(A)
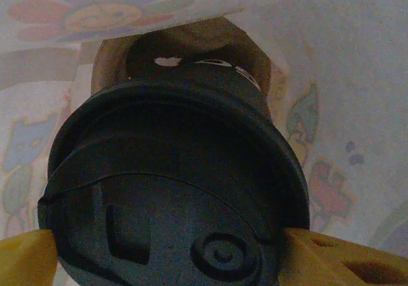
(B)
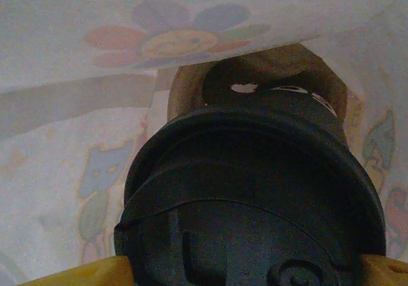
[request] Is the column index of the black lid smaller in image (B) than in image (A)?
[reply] no
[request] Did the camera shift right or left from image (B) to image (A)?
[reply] right
